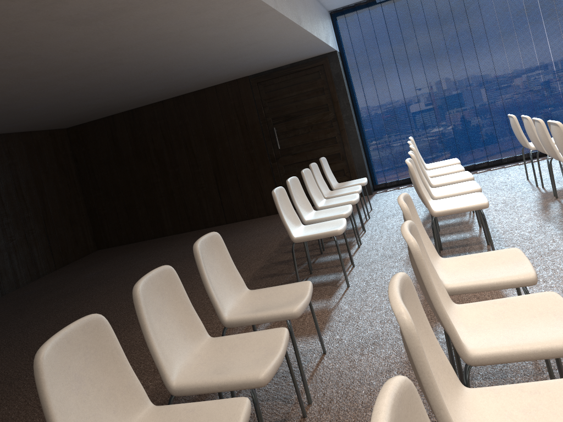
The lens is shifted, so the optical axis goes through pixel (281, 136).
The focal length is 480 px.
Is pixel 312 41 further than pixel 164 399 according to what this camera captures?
Yes

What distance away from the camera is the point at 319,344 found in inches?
121

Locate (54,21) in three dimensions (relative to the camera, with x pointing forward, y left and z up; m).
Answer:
(3.21, 1.51, 0.77)

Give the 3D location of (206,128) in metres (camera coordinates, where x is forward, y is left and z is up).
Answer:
(8.62, 1.34, 0.15)

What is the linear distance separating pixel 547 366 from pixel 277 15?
347 centimetres

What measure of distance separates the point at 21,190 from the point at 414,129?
6590 millimetres

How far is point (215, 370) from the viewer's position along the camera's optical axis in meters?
2.06

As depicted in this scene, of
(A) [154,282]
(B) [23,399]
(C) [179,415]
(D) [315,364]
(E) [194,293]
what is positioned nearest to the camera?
(C) [179,415]

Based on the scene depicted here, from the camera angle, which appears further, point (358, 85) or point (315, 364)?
point (358, 85)

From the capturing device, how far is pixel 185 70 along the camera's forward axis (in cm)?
627

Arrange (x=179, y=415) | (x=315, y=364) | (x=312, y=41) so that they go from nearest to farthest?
1. (x=179, y=415)
2. (x=315, y=364)
3. (x=312, y=41)

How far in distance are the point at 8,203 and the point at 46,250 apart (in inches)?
42.0

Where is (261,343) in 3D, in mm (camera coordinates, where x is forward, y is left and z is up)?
(2208, 89, -947)

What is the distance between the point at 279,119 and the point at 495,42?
12.0 feet

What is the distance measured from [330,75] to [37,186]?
5383 millimetres

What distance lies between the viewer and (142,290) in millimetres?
2077

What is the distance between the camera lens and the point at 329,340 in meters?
3.10

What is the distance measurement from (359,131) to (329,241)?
10.0 ft

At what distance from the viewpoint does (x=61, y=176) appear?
8960 mm

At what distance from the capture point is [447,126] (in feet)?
25.6

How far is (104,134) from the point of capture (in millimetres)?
9172

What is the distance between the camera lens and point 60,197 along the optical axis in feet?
28.9

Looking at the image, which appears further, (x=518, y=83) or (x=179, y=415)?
(x=518, y=83)
